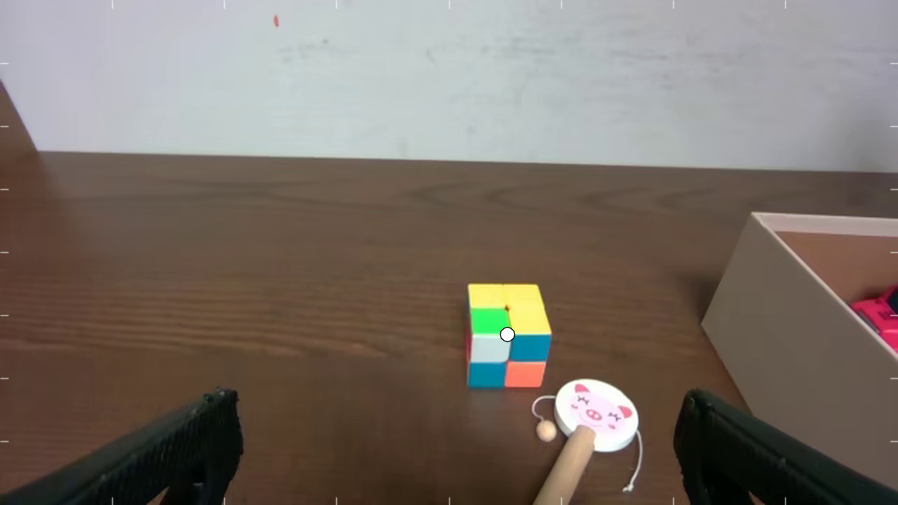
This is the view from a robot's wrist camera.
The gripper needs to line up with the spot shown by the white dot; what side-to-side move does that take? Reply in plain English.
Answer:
Estimate: 3.3 cm to the right.
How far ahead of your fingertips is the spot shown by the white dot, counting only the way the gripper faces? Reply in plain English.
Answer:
The spot shown by the white dot: 15.8 cm.
